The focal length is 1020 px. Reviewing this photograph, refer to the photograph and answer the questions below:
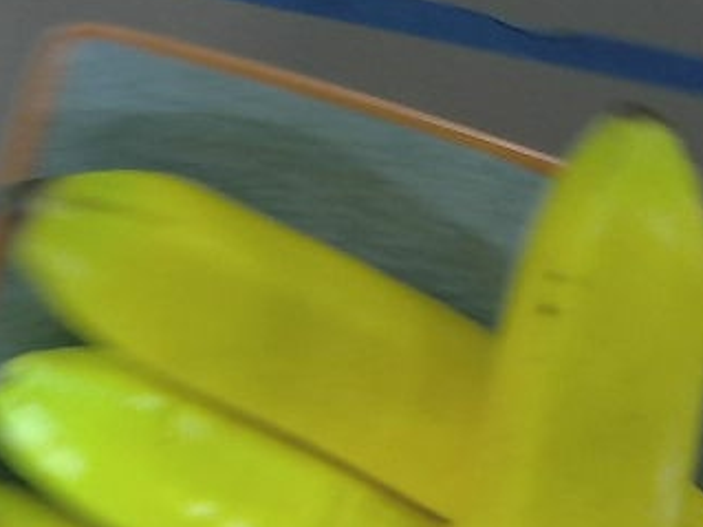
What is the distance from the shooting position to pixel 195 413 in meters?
0.19

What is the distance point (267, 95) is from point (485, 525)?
94 mm

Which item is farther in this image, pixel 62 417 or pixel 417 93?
pixel 417 93

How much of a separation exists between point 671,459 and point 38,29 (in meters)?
0.18

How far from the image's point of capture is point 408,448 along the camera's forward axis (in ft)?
0.61

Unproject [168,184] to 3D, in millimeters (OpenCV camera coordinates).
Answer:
(-34, -15, 191)

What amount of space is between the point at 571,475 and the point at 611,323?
1.03 inches

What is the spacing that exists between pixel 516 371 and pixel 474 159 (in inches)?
2.23

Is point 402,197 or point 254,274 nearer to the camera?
point 254,274

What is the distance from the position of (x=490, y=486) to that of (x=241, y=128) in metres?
0.09

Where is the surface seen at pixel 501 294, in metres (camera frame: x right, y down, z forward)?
(0.032, 0.007, 0.219)

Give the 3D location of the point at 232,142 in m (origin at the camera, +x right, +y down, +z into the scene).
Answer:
(-0.024, -0.025, 0.208)

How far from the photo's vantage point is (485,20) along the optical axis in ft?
0.88

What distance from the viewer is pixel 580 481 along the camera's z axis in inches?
6.73

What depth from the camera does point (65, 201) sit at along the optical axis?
0.18 meters

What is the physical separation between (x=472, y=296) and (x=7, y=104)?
0.13 metres

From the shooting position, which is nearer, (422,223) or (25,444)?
(25,444)

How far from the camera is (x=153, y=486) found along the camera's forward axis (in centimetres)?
19.0

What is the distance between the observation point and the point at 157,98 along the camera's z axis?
0.20 meters

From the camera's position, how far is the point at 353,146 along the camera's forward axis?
0.21 m

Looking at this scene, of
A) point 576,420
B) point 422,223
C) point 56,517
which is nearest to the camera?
point 576,420

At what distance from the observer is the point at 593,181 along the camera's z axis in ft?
0.58

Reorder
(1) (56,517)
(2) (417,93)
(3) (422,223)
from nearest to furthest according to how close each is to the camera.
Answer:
(1) (56,517), (3) (422,223), (2) (417,93)
